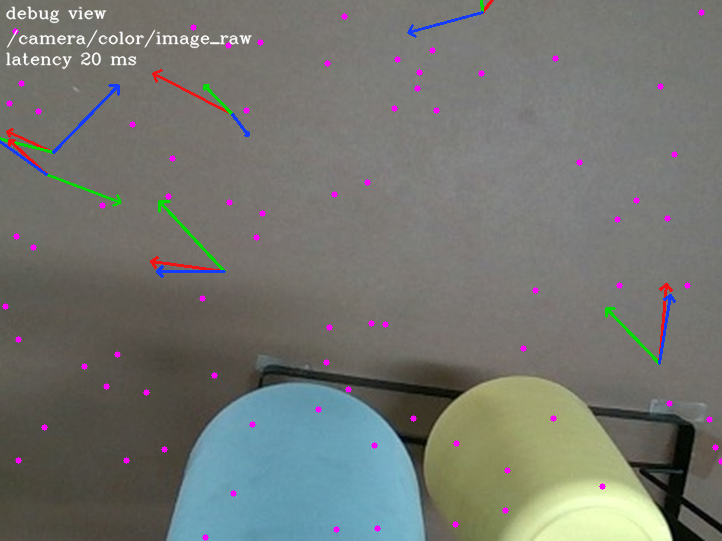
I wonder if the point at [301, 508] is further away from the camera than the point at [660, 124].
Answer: No.
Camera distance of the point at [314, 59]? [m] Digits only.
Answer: 0.352
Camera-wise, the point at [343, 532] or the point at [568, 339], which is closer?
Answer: point at [343, 532]
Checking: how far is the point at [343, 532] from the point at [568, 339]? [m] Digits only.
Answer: 0.264
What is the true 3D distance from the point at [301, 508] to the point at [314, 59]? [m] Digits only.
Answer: 0.261
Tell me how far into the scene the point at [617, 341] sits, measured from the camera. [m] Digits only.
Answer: 0.375
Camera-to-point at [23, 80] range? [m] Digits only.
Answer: 0.342
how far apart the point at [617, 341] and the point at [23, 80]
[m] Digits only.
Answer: 0.324
